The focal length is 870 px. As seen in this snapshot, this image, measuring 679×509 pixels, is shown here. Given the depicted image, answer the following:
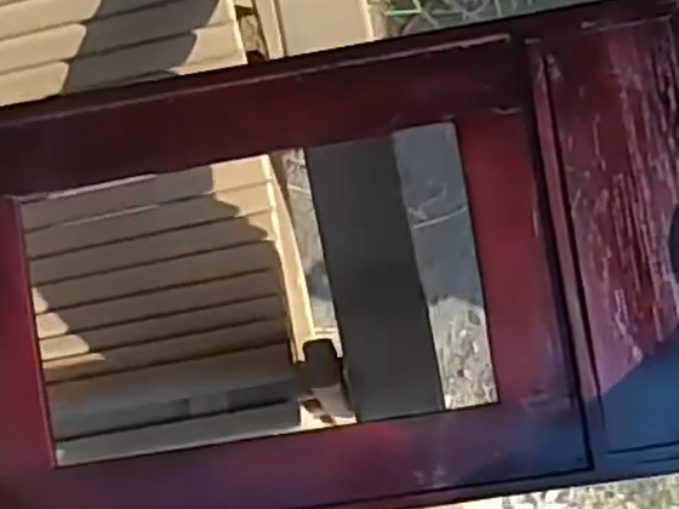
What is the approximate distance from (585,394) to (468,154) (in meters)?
0.172

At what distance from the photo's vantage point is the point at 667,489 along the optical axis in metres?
1.181

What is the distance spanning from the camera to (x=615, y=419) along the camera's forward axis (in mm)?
592

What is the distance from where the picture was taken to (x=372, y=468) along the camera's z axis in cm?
57.6

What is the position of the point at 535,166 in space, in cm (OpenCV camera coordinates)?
(12.6, -5.6, 57.4)

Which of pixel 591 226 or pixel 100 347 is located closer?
pixel 591 226

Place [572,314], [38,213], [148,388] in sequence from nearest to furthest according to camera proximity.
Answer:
[572,314], [148,388], [38,213]

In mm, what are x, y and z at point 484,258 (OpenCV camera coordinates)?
(94, 3, 575)

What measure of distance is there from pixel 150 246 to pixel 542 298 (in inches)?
19.18

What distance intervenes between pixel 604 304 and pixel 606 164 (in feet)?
0.293

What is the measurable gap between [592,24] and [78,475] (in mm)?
452

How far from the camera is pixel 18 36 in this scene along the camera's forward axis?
85.2 cm

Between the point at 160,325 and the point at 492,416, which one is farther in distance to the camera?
the point at 160,325

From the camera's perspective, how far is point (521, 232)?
22.47 inches

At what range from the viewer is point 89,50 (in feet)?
2.814

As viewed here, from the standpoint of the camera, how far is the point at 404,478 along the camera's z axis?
1.856 feet

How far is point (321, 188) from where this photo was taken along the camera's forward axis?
0.696 m

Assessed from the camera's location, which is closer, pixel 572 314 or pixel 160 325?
pixel 572 314

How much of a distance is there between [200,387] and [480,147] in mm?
378

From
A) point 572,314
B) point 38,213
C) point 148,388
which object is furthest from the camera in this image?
point 38,213

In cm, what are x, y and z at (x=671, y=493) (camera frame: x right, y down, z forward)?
(44.8, 32.5, 118.3)

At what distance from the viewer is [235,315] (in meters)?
0.866

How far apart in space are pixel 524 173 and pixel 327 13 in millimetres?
227
